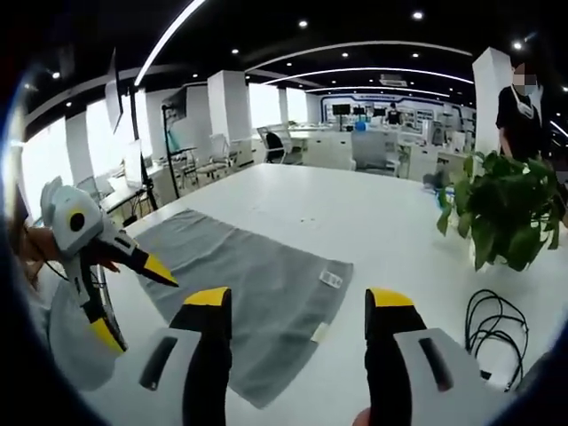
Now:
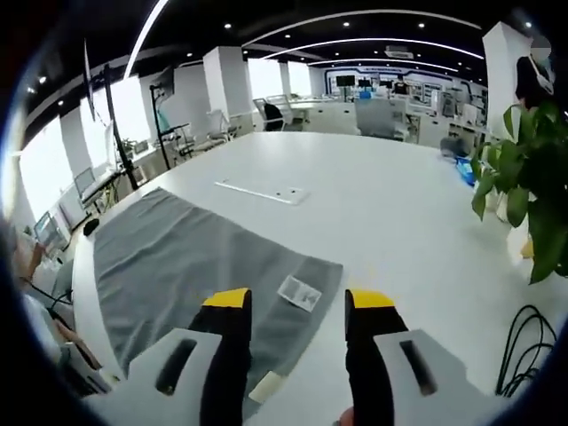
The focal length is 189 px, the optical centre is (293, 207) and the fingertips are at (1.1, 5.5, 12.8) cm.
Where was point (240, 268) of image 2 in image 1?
[289, 267]
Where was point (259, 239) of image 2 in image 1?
[296, 250]
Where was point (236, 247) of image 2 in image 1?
[283, 254]
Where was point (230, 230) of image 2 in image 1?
[274, 244]
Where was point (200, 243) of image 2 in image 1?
[253, 253]
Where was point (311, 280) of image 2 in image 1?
[335, 272]
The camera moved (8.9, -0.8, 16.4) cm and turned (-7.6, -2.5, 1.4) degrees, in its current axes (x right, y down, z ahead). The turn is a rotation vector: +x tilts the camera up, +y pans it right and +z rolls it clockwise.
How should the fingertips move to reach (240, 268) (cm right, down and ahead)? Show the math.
In image 1: (289, 267)
Lens distortion: too large to triangulate
Depth ≈ 25.5 cm
Right of the camera ≈ -7.7 cm
Down from the camera ≈ 8.8 cm
From the fingertips = (right, down, depth) - fingertips = (-7.7, 8.8, 25.5) - (1.1, 5.5, 12.8) = (-8.8, 3.3, 12.7) cm
Between the fingers? no
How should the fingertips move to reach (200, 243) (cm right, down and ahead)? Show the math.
In image 1: (253, 253)
Lens distortion: too large to triangulate
Depth ≈ 30.6 cm
Right of the camera ≈ -16.9 cm
Down from the camera ≈ 6.5 cm
From the fingertips = (right, down, depth) - fingertips = (-16.9, 6.5, 30.6) - (1.1, 5.5, 12.8) = (-18.0, 1.0, 17.8) cm
Between the fingers? no
